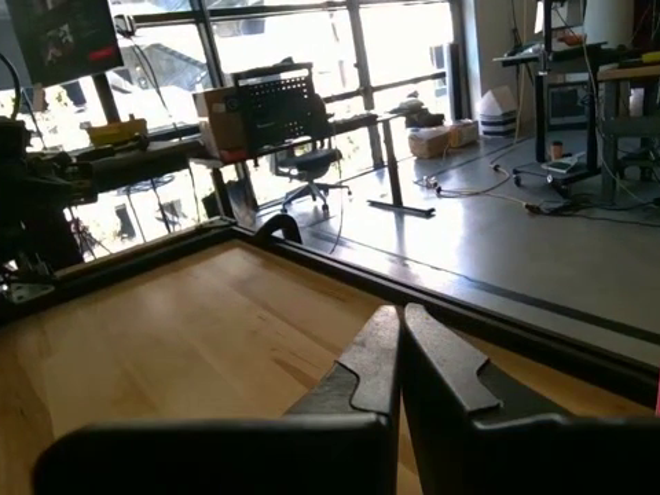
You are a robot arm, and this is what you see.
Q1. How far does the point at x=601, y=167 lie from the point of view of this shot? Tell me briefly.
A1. The point at x=601, y=167 sits 294 centimetres from the camera.

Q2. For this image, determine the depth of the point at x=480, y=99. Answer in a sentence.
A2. In camera coordinates, the point at x=480, y=99 has a depth of 506 centimetres.

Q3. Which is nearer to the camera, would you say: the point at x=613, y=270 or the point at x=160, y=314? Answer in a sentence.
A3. Checking the point at x=613, y=270 against the point at x=160, y=314, the one with less depth is the point at x=160, y=314.

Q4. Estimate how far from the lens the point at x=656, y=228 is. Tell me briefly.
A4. The depth of the point at x=656, y=228 is 240 centimetres.

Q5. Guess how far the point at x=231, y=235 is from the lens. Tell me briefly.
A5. The point at x=231, y=235 is at a depth of 81 centimetres.

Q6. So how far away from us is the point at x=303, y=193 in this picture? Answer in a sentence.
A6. The point at x=303, y=193 appears at a camera distance of 380 centimetres.

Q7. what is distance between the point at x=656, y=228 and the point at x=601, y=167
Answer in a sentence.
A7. Measured in 3D, the distance from the point at x=656, y=228 to the point at x=601, y=167 is 70 centimetres.

